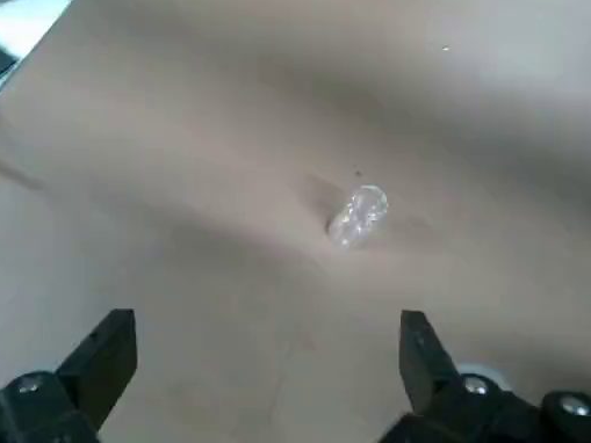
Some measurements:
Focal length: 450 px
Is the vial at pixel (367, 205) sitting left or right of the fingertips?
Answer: right
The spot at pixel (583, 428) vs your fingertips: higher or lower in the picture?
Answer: lower
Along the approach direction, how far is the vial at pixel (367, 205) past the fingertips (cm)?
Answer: 21.6 centimetres
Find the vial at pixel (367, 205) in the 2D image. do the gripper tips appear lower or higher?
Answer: lower
